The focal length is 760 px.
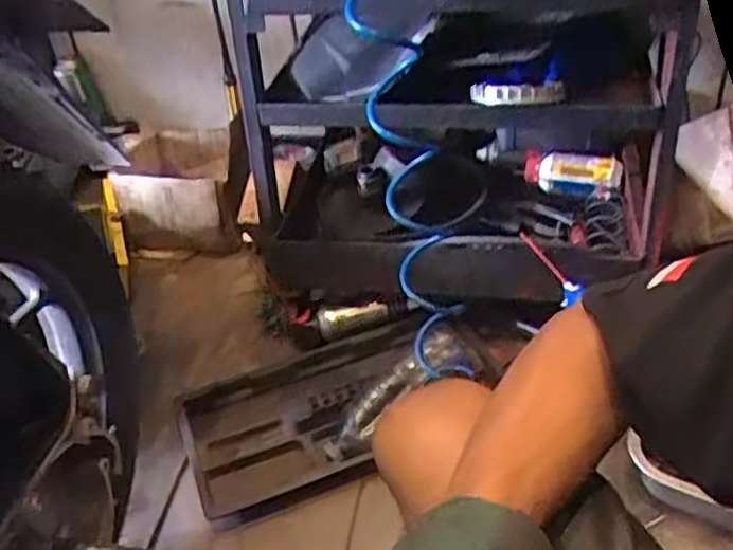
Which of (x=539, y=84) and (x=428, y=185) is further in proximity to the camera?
(x=428, y=185)

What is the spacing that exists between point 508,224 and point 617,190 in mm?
174

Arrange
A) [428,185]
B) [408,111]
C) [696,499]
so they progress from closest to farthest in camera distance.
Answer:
[696,499] < [408,111] < [428,185]

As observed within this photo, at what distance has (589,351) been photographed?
480mm

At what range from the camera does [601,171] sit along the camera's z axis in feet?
3.926

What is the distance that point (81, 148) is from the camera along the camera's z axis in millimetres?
1013

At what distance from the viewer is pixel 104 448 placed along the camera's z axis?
2.226 feet

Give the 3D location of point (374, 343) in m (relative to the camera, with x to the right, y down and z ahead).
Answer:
(0.012, 0.105, 1.170)

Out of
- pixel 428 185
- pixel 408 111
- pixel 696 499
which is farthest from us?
pixel 428 185

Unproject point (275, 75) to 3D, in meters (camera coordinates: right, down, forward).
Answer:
(-0.125, -0.275, 1.052)

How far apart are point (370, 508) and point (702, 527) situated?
39.7 centimetres

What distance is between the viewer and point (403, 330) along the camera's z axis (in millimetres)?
1182

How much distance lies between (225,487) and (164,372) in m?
0.229

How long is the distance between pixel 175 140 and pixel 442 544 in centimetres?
130.1

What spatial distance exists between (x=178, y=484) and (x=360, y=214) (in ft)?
1.592

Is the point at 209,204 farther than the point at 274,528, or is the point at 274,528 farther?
the point at 209,204

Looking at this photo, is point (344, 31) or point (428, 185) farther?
point (428, 185)

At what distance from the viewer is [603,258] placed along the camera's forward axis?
1.115m

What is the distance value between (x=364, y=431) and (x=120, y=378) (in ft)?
1.216

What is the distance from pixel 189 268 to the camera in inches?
56.02

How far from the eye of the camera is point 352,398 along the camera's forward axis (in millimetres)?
1036

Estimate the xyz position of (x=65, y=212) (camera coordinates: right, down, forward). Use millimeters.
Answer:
(-419, -88, 1061)

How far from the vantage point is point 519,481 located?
1.357ft
